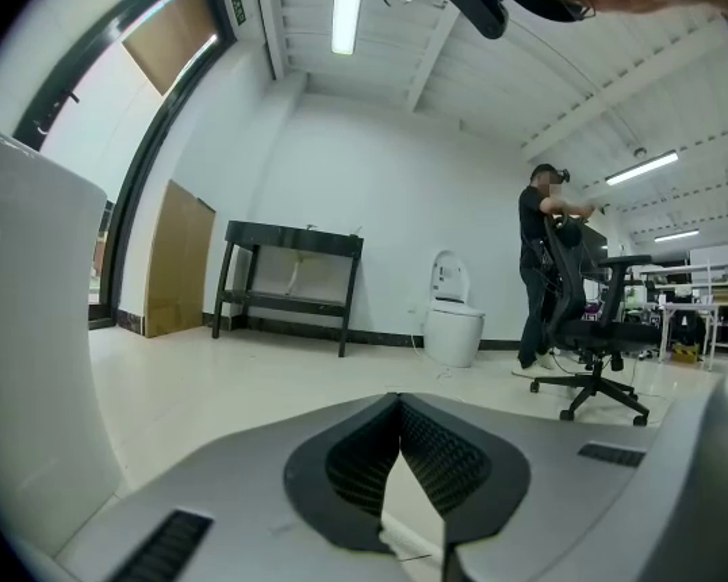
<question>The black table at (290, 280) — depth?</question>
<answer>190.7 centimeters</answer>
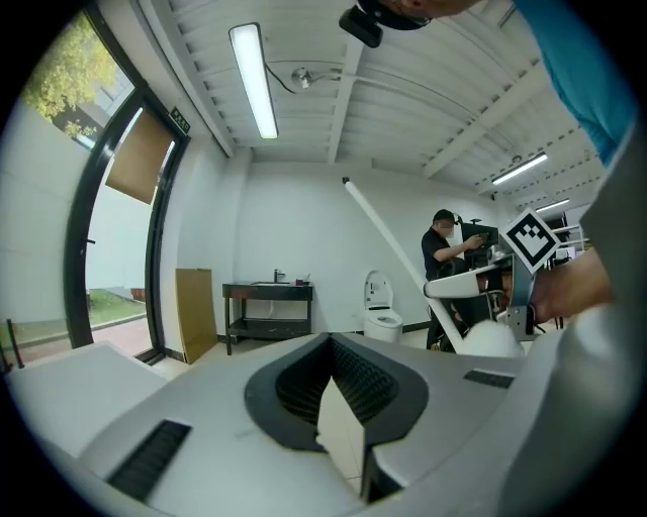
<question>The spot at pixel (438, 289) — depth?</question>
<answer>18.3 centimeters</answer>
